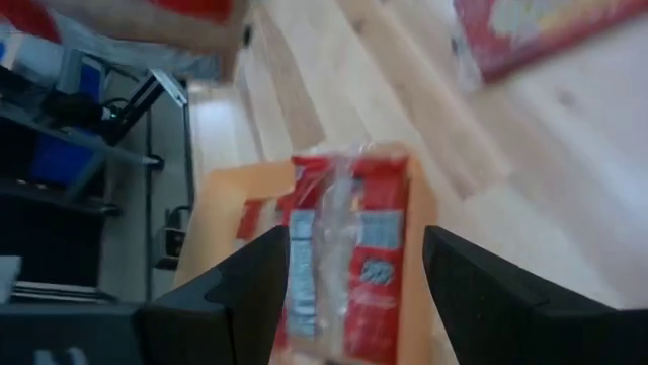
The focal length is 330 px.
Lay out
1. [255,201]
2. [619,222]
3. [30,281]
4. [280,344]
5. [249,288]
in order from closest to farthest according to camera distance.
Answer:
[249,288] → [619,222] → [280,344] → [255,201] → [30,281]

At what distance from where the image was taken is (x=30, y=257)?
2.17m

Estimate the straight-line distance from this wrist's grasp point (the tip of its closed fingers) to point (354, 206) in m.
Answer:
0.14

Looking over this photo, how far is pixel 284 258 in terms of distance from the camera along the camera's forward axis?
0.309ft

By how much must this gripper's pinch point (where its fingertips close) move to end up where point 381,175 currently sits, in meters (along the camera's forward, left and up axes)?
(0.129, -0.028, 0.026)

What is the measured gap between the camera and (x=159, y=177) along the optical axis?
2.46 metres

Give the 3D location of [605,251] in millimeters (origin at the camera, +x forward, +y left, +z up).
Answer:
(199, -170, -40)

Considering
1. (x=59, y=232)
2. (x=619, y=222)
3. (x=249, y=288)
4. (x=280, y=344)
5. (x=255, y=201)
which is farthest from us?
(x=59, y=232)

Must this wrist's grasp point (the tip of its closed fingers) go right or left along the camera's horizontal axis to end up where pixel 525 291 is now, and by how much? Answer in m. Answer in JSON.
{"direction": "right", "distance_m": 0.029}

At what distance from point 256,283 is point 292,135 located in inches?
13.87

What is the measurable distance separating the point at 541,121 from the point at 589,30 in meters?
0.07

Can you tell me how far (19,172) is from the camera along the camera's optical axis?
7.320 feet

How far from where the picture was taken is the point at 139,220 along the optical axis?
2428mm

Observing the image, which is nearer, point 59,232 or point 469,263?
point 469,263

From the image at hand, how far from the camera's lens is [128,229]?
2478mm

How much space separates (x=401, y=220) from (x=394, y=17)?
10.36 inches

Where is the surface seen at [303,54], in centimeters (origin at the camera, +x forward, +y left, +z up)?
(45.5, 3.4, 18.2)

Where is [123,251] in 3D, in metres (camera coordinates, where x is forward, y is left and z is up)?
(2.412, 1.515, -0.489)

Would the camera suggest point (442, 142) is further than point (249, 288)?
Yes

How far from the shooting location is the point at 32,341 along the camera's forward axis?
34mm

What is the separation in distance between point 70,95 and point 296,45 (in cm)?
54.9

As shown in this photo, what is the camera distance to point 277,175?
31.8cm

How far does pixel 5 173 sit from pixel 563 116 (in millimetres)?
3025

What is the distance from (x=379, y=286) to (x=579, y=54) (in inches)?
8.99

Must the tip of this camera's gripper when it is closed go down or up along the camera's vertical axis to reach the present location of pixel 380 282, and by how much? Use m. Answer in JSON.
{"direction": "down", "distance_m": 0.046}

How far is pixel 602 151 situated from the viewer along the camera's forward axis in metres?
0.22
